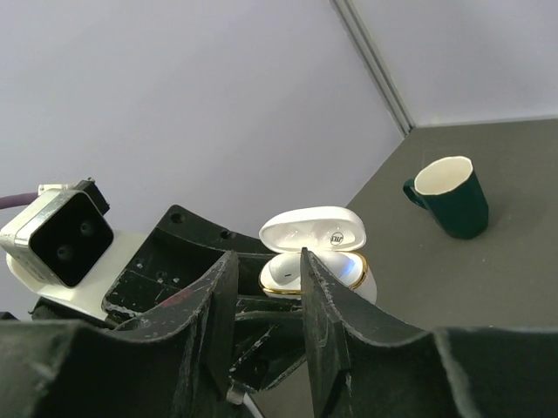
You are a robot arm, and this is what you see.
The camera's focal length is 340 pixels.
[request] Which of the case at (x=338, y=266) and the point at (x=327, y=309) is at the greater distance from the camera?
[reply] case at (x=338, y=266)
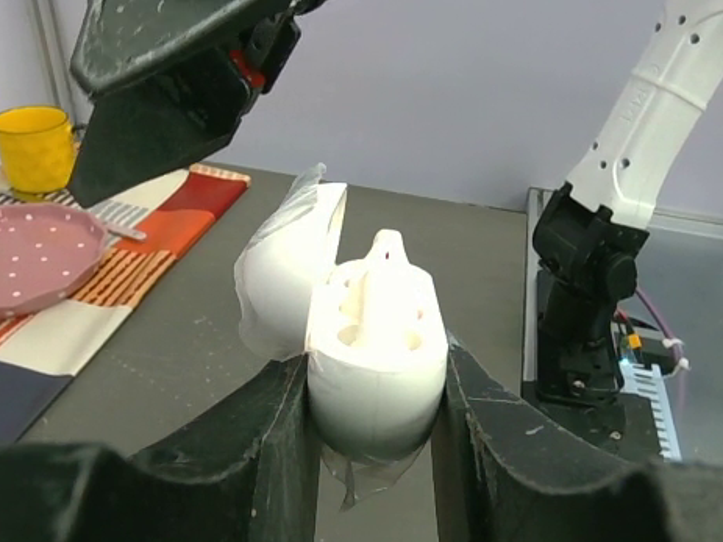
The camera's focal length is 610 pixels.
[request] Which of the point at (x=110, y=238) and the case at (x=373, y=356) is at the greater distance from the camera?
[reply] point at (x=110, y=238)
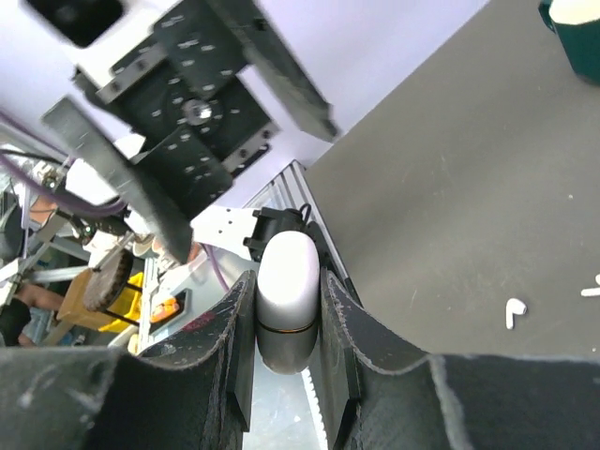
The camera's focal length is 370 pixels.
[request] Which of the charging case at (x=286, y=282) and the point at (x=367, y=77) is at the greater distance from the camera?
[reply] point at (x=367, y=77)
